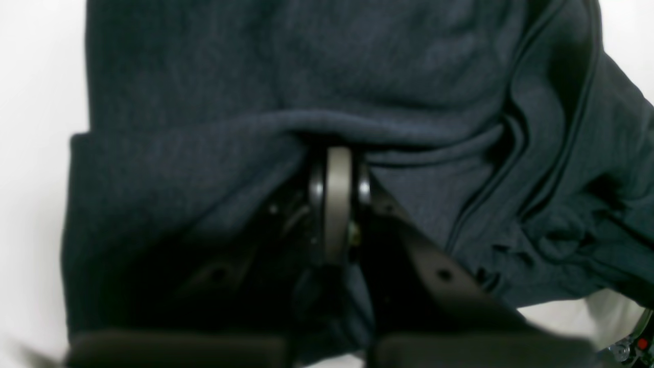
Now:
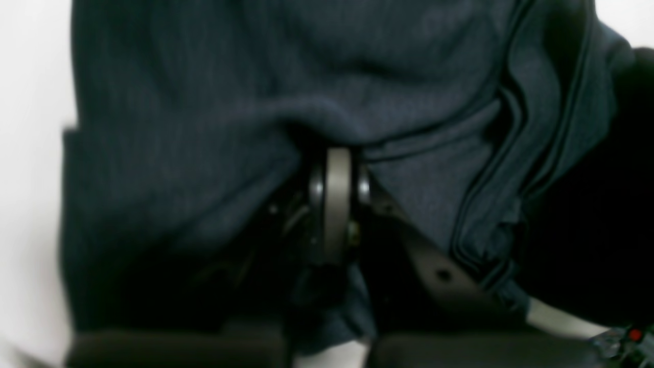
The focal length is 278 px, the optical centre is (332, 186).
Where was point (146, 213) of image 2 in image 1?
moved
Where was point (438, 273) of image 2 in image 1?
on the gripper
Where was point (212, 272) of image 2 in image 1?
on the gripper
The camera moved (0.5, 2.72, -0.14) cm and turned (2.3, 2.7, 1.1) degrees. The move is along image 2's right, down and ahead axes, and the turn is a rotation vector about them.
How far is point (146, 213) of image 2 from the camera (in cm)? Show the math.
Same point in image 1: it moved, so can't triangulate
Depth ~ 9.4 cm
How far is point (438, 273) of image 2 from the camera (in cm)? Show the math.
Same point in image 1: it moves with the camera, so can't triangulate
Depth ~ 6.4 cm
